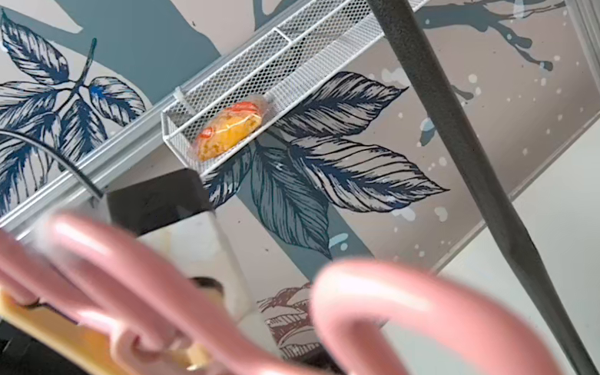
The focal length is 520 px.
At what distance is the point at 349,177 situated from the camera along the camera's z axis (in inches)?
27.68

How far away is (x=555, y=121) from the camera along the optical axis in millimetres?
751

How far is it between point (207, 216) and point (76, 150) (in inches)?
19.20

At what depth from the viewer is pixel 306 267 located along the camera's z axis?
732mm

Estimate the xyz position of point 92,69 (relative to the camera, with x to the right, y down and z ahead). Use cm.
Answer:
(-20.7, -11.8, 58.9)

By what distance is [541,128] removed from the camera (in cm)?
74.8

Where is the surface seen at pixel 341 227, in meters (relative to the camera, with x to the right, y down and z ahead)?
(0.063, 0.049, 0.726)

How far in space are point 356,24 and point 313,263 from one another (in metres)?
0.315

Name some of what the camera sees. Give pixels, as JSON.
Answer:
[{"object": "pink hanger", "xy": [417, 283]}]

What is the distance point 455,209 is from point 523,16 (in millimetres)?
285

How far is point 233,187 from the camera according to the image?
0.671m

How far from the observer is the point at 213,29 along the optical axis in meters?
0.601

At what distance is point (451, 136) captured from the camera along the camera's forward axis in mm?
266

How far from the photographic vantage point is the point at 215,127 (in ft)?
1.755

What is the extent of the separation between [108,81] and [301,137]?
8.60 inches
